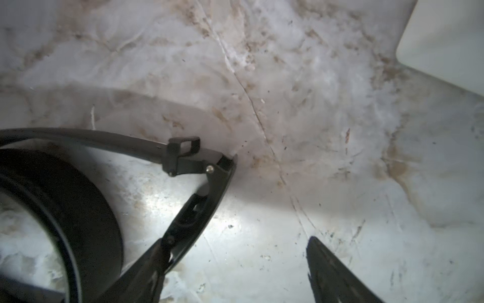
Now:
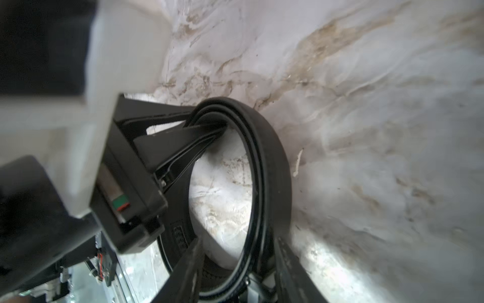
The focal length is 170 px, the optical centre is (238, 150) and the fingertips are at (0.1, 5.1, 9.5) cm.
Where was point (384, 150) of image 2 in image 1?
[152, 96]
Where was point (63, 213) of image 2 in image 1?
out of view
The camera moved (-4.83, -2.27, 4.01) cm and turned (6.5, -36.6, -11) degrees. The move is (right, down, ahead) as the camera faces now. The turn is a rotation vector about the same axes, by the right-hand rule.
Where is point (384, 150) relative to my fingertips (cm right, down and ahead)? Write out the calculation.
Match in image 1: (152, 96)
Lens distortion: small
Without the rotation = (152, 96) rotated by (-6.5, 36.6, 11) degrees = (276, 117)
Disparity in x = 276 - 384 = -108 px
Pixels from centre = 276 - 238 = 38 px
Depth = (focal length * move right - pixels from centre * move ahead) / disparity = (170 * (-4.83) - 38 * 4.01) / (-108) = (-821.1 - 152.38) / (-108) = -973.48 / (-108) = 9.0 cm
Right of the camera = (x - centre x) * depth / focal length = (384 - 238) * 9.0 / 170 = 7.7 cm
Down from the camera = (y - centre y) * depth / focal length = (150 - 150) * 9.0 / 170 = 0.0 cm
Offset = (right, down, depth) - fingertips = (7.7, 0.0, 9.0) - (0.1, 5.1, 9.5) = (7.6, -5.1, -0.5) cm
Between the fingers? no
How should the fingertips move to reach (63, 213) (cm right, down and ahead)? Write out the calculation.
Match in image 1: out of view, so can't triangulate
Depth ≈ 8.1 cm
Right of the camera ≈ -8.4 cm
Down from the camera ≈ 2.8 cm
Offset = (right, down, depth) - fingertips = (-8.4, 2.8, 8.1) - (0.1, 5.1, 9.5) = (-8.5, -2.3, -1.4) cm
Between the fingers? no
